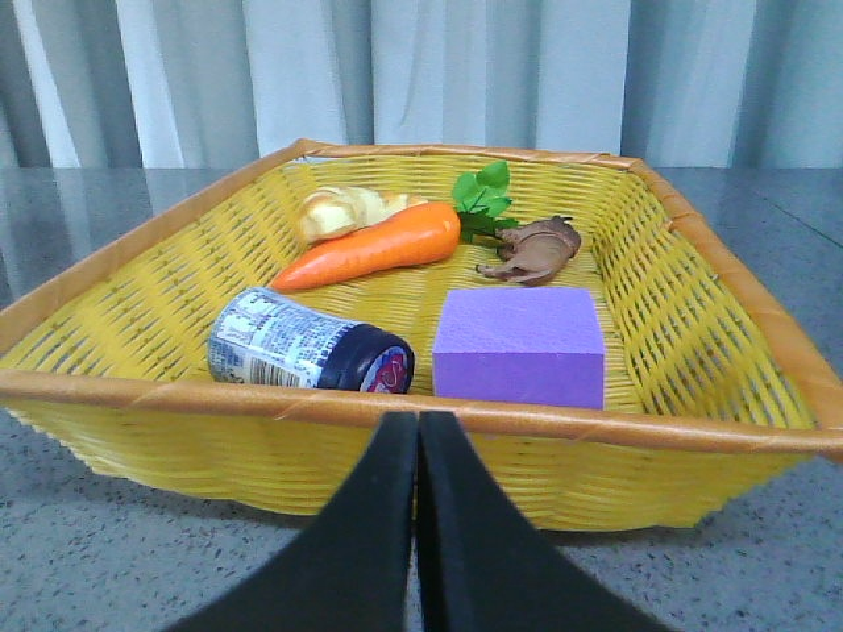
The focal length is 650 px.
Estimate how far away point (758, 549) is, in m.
0.241
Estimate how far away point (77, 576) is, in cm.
23.0
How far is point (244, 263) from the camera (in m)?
0.398
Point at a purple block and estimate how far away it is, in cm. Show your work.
Pixel: (520, 345)
Endpoints: (435, 341), (605, 349)
Size in pixels = √((605 - 435)² + (349 - 341)²) = 170 px
Physical size ≈ 6.0 cm
Distance = focal length × physical size / size in pixels = 650 × 6.0 / 170 = 22.9 cm
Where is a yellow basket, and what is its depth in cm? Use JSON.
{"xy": [632, 427], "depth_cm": 18.0}
